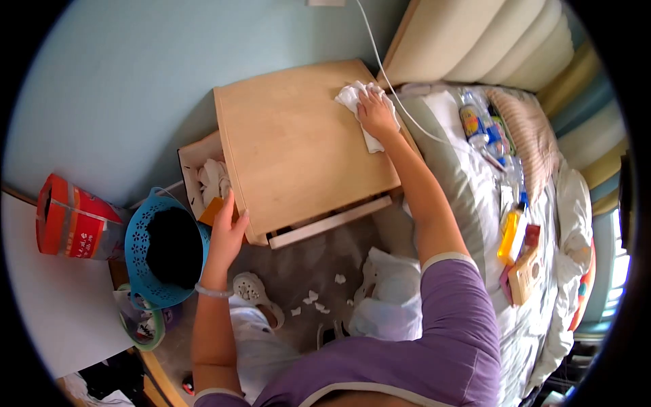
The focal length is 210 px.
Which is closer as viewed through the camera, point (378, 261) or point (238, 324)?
point (238, 324)

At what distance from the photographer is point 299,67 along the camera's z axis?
0.46m

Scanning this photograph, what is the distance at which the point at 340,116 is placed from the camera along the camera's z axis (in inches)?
17.25

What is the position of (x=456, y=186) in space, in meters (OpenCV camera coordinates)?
(0.319, -0.036, 0.398)

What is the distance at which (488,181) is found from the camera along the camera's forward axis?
1.340ft

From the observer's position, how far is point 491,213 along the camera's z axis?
385 millimetres

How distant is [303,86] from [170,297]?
2.529ft

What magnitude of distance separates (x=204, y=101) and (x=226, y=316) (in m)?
0.52

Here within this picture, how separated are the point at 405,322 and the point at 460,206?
0.28 metres

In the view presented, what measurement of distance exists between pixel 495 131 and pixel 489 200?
21.5 centimetres

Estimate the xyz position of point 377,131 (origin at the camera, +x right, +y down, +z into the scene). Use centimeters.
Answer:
(12.8, -14.9, 40.7)

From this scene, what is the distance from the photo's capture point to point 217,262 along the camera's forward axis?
28.9cm

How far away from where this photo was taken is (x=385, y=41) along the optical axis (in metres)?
0.40

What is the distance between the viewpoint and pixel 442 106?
430mm

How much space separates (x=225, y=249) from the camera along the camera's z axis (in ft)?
0.98

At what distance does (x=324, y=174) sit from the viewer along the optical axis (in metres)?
0.40

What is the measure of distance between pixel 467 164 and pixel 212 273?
585 millimetres

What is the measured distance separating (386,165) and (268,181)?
0.24m

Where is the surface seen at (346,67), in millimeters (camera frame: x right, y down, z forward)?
(82, -370, 483)

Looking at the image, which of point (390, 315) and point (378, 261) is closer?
point (390, 315)
